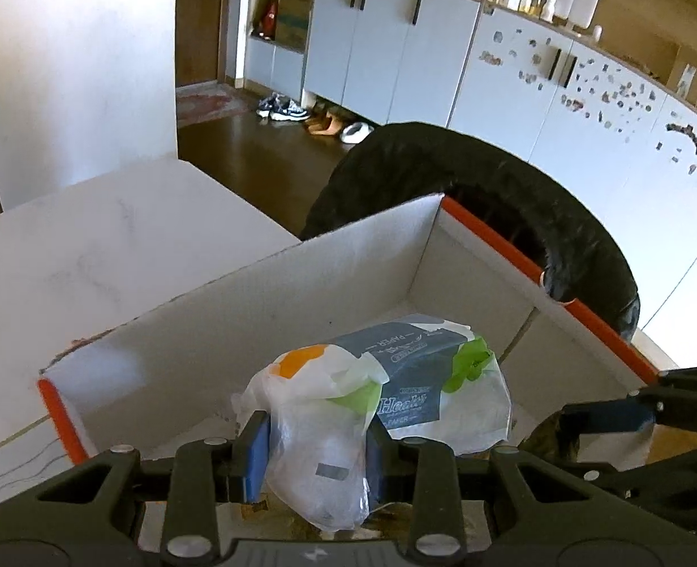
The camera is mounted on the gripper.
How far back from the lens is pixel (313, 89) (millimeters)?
That's 2318 mm.
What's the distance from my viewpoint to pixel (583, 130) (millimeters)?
That's 1404 mm.
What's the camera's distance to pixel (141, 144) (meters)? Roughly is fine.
I'd say 1.08 m.
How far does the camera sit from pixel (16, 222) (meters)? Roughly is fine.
About 0.36 m from the camera.
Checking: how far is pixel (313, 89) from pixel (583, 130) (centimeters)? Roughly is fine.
About 153 cm, straight-line.
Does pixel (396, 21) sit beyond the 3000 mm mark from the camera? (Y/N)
N
